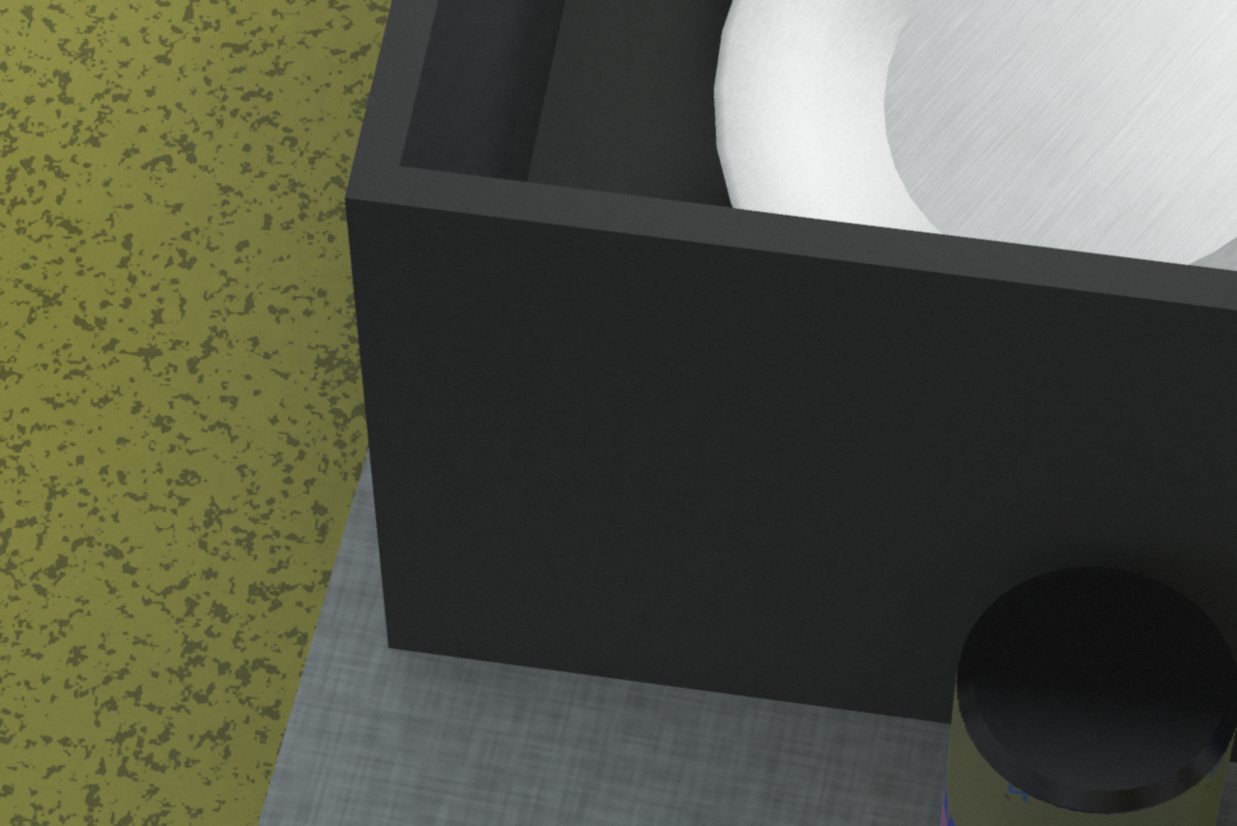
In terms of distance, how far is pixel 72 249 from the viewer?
1400mm

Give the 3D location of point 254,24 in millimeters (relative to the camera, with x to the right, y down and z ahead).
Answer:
(-116, -123, 1448)

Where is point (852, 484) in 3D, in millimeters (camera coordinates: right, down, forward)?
(62, 19, 1209)

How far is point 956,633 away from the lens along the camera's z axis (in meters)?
1.263

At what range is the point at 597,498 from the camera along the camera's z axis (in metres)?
1.235

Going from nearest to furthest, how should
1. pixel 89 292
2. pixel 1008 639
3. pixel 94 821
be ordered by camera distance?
pixel 1008 639, pixel 94 821, pixel 89 292

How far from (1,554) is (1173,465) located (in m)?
0.364

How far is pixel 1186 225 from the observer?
130.2 cm

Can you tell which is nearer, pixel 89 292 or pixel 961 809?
pixel 961 809

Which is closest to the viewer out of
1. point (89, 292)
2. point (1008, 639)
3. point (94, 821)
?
point (1008, 639)

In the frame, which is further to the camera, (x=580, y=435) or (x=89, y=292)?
(x=89, y=292)

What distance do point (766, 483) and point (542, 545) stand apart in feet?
0.253

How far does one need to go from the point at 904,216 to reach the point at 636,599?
5.59 inches

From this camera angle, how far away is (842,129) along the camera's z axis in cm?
133.6

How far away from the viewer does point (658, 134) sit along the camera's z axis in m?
1.418

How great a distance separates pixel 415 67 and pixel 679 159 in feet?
0.864

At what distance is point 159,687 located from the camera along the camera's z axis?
131.4 centimetres

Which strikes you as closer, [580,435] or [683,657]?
[580,435]

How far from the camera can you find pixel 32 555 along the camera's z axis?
52.72 inches

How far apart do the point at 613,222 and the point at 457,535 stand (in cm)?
15.9

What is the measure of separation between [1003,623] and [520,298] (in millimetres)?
155

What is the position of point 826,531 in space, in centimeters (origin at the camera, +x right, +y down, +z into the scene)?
(5.6, 3.2, 123.0)

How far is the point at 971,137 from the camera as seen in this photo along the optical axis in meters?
1.330
